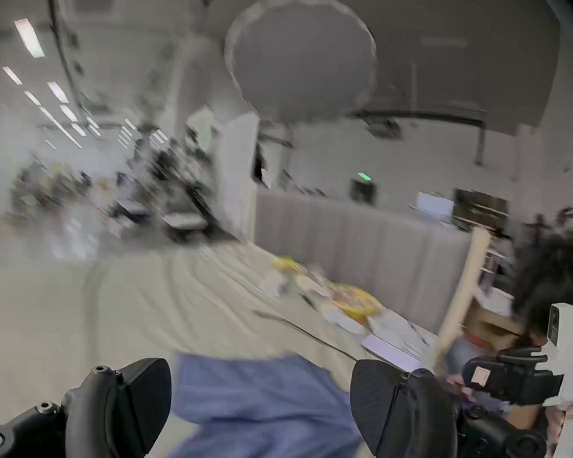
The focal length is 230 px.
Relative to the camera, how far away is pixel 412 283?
0.730 m

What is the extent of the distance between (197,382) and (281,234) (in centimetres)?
92.8

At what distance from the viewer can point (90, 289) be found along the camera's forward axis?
1.850ft

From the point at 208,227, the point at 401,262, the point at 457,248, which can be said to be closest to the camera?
the point at 457,248

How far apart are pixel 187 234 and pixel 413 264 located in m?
2.675

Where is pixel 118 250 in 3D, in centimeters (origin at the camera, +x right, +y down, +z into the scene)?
(-221.2, 22.1, 242.2)

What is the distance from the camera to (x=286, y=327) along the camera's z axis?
0.614 metres

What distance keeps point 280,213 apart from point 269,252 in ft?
0.815

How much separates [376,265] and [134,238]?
3.268 m

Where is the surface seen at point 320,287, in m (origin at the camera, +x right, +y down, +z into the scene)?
(0.134, 0.224, 0.846)

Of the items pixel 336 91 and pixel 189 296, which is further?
pixel 336 91

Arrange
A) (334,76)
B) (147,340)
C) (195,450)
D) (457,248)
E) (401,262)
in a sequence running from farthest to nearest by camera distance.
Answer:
(334,76) → (401,262) → (457,248) → (147,340) → (195,450)

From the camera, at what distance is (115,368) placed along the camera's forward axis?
0.309 meters

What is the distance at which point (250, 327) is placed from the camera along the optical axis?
0.585 metres

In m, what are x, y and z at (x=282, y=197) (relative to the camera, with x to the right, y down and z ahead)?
(-0.022, -0.172, 1.216)

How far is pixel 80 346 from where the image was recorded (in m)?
0.321

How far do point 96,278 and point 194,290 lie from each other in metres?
0.421

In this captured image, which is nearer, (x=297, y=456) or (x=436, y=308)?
(x=297, y=456)

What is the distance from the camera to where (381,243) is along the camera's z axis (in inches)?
32.33

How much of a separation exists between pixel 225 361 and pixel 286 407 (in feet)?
0.578

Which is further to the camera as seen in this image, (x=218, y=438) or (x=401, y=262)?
(x=401, y=262)

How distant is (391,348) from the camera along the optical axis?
55.3 cm

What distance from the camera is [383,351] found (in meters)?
0.538
